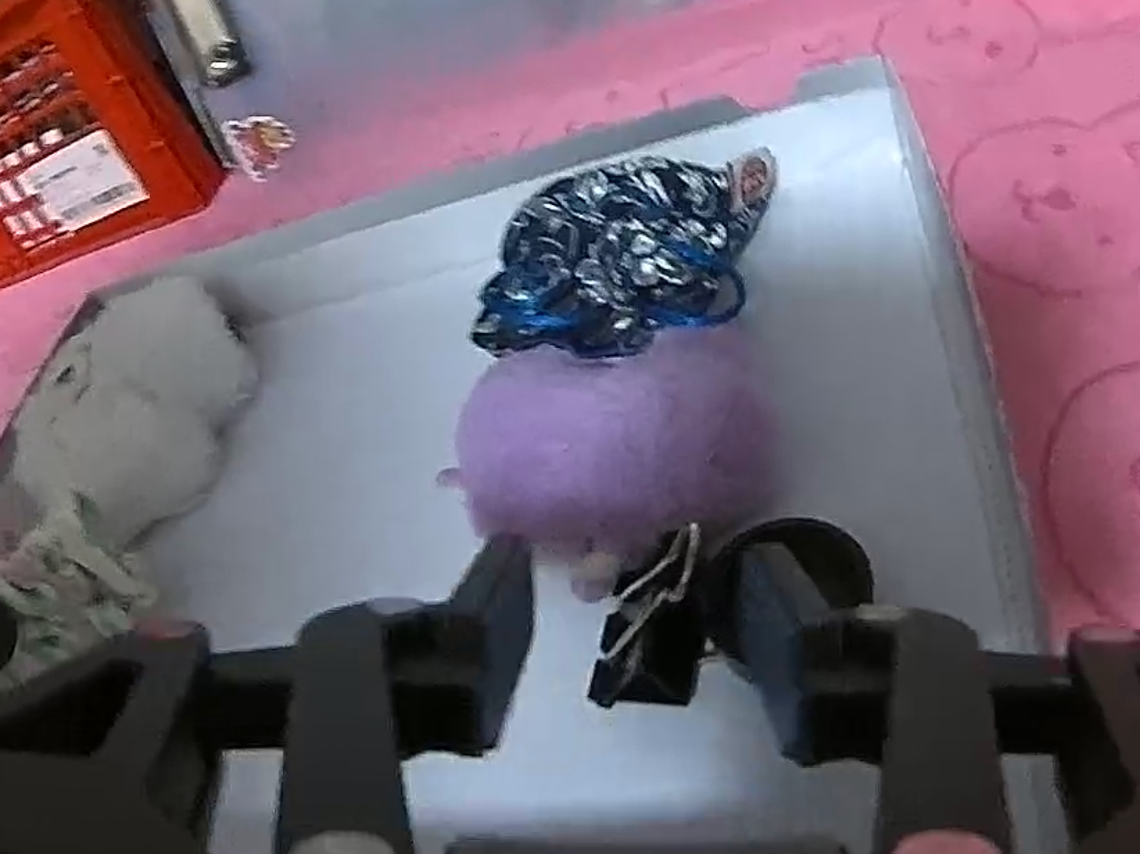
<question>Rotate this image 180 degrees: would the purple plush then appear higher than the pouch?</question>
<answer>Yes</answer>
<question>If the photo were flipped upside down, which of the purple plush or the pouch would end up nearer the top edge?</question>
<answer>The purple plush</answer>
